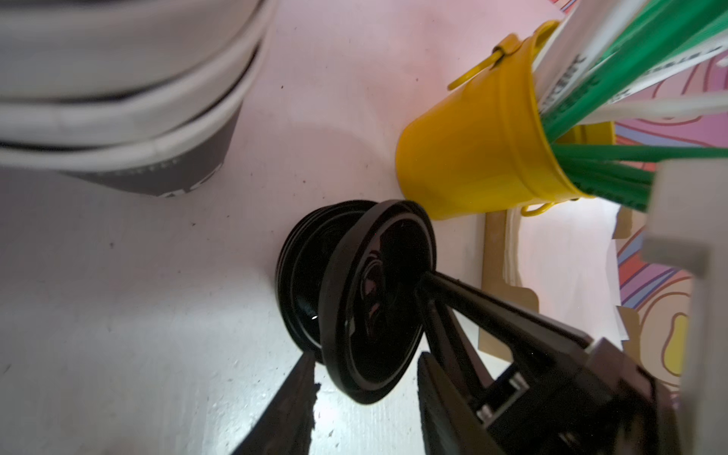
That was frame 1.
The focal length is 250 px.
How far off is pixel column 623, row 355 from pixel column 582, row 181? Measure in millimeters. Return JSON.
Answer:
{"value_mm": 83}
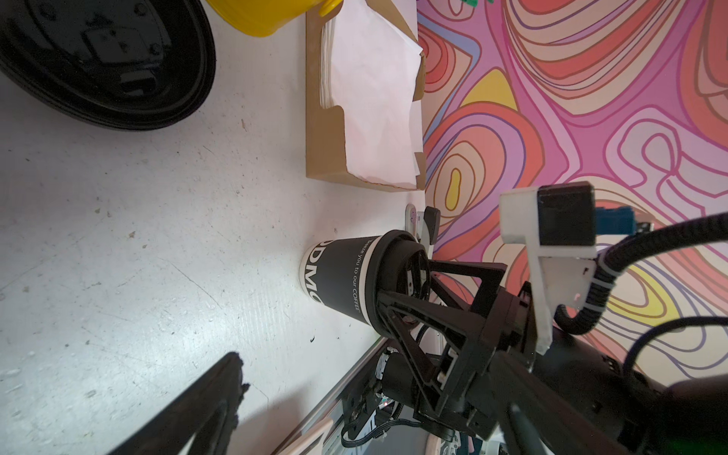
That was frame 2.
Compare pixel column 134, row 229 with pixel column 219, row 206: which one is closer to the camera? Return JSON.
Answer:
{"value": "pixel column 134, row 229"}
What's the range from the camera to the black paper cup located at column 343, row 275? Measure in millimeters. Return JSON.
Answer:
{"value_mm": 234}
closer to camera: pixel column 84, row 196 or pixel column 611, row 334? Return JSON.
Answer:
{"value": "pixel column 84, row 196"}
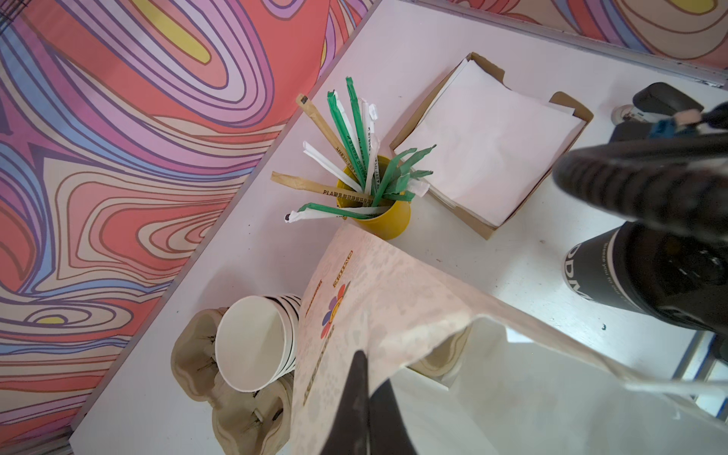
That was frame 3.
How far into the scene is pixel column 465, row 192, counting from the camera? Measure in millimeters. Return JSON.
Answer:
{"value_mm": 390}
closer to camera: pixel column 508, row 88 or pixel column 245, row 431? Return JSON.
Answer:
{"value": "pixel column 245, row 431"}
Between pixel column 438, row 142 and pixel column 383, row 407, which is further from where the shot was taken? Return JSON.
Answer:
{"value": "pixel column 438, row 142"}
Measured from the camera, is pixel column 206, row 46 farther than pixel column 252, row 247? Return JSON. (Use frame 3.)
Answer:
{"value": false}
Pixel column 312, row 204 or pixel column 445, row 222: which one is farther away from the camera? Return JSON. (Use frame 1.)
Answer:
{"value": "pixel column 445, row 222"}
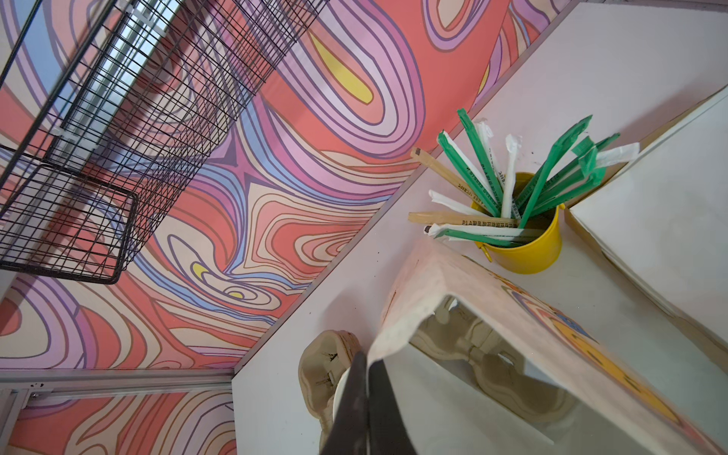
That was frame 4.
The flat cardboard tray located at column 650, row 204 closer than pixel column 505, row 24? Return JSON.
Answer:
{"value": true}
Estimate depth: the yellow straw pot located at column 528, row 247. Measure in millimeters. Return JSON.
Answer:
{"value_mm": 295}
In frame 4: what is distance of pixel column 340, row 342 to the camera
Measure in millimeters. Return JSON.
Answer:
{"value_mm": 410}
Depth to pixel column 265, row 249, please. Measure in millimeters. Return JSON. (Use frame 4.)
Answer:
{"value_mm": 542}
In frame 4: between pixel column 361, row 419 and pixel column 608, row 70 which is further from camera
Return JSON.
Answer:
{"value": "pixel column 608, row 70"}
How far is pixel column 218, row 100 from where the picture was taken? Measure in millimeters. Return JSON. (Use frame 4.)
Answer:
{"value_mm": 366}
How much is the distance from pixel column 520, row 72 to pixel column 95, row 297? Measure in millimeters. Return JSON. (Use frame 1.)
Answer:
{"value_mm": 235}
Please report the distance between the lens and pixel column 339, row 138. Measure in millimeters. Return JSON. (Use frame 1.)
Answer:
{"value_mm": 198}
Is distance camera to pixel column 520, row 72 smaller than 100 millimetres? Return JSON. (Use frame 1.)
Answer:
{"value": false}
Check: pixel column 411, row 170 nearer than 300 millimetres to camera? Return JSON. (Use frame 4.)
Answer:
{"value": false}
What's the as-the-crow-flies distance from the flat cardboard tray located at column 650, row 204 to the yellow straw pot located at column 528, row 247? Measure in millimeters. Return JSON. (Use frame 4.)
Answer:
{"value_mm": 141}
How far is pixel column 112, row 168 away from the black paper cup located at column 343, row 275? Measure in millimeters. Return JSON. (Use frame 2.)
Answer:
{"value_mm": 172}
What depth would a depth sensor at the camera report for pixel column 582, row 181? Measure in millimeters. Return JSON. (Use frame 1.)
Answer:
{"value_mm": 142}
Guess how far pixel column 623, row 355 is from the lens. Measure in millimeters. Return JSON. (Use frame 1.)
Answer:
{"value_mm": 111}
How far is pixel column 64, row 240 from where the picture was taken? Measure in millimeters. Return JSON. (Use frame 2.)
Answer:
{"value_mm": 137}
